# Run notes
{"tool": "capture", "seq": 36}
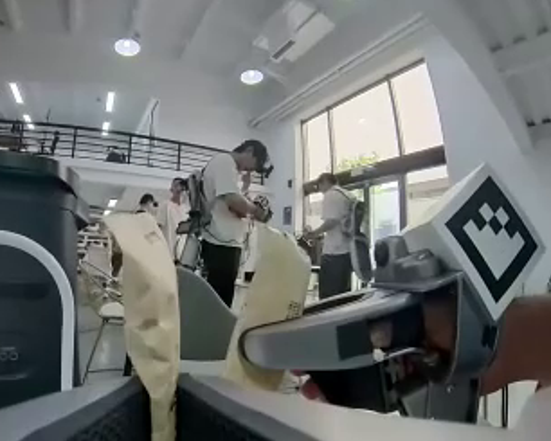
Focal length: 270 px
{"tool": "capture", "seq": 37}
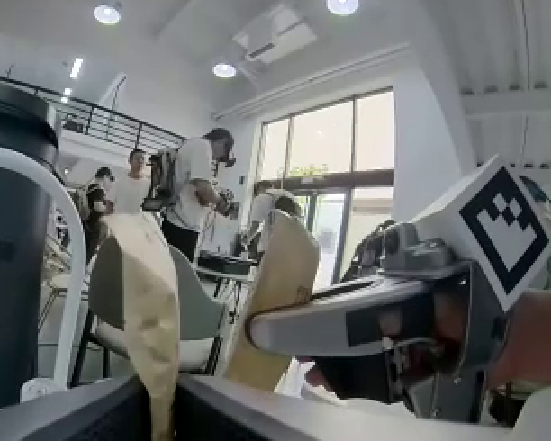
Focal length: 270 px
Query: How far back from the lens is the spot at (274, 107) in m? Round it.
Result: ~6.6 m
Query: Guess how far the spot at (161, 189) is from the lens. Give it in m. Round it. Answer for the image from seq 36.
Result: ~5.9 m
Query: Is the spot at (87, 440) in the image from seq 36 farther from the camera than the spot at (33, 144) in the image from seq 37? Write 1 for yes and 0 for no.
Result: 0
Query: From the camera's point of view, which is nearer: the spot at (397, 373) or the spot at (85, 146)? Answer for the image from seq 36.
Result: the spot at (397, 373)
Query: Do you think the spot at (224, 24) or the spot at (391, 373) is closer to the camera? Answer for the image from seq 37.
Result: the spot at (391, 373)
